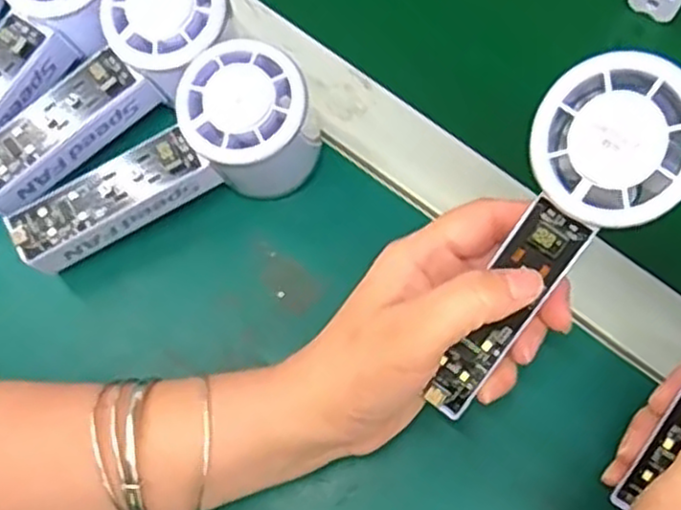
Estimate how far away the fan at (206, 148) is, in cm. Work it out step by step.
Endpoints: (5, 220), (313, 115)
True size ≈ 15.4 cm
Size in pixels = √((313 - 5)² + (220 - 115)²) = 325 px
Focal length ≈ 750 px
Distance = focal length × true size / size in pixels = 750 × 15.4 / 325 = 35.5 cm
